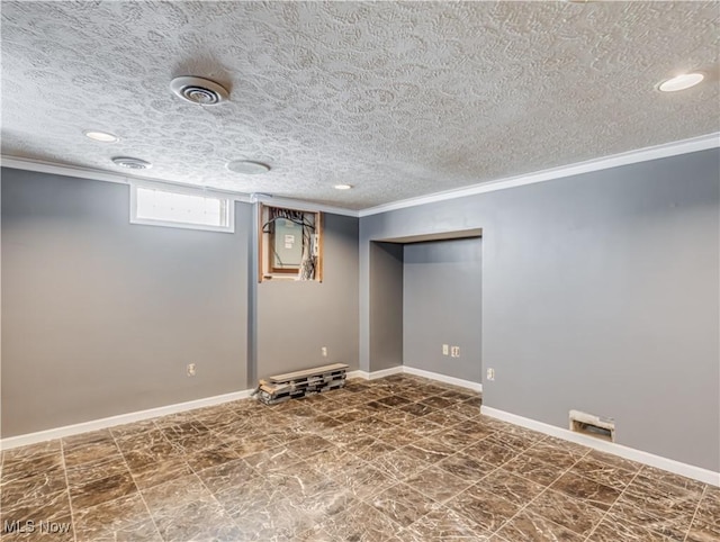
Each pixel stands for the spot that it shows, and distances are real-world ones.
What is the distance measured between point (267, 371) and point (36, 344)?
2225 mm

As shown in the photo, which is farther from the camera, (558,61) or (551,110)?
(551,110)

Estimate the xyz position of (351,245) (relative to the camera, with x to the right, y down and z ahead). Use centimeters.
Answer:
(-13, -38, 542)

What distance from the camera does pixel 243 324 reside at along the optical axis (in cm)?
444

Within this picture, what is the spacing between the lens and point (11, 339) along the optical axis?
3092 millimetres

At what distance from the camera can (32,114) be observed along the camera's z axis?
2.27m

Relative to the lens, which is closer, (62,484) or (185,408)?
(62,484)

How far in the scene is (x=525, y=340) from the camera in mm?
3576

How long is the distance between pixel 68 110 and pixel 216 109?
922 millimetres

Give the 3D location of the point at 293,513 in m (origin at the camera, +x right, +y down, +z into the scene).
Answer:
(-0.41, 1.49, 2.23)

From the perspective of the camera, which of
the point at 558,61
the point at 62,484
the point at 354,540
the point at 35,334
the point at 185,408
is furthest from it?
the point at 185,408

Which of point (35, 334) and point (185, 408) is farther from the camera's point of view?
point (185, 408)

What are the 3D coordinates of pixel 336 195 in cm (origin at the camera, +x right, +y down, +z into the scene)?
(-28, -93, 445)

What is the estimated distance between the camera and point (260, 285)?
14.7 ft

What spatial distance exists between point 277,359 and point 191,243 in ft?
5.71

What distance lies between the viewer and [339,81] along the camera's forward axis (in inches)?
74.2

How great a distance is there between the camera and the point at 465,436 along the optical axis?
3326 millimetres

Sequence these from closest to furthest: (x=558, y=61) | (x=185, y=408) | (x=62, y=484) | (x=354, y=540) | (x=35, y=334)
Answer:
(x=558, y=61) < (x=354, y=540) < (x=62, y=484) < (x=35, y=334) < (x=185, y=408)

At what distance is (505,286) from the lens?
3754mm

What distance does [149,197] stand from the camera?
3861mm

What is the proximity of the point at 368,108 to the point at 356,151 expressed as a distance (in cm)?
74

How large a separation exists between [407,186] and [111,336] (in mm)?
3398

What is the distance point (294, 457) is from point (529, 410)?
226 cm
